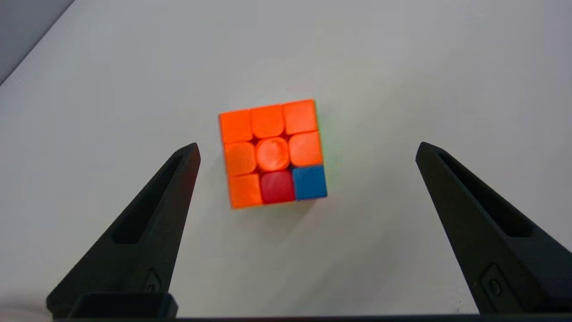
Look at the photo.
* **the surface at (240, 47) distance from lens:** 8.9 inches
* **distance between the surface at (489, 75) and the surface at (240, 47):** 7.3 inches
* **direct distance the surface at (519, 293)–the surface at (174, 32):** 10.3 inches
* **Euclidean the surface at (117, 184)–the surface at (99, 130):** 1.9 inches
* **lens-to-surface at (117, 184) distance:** 9.2 inches
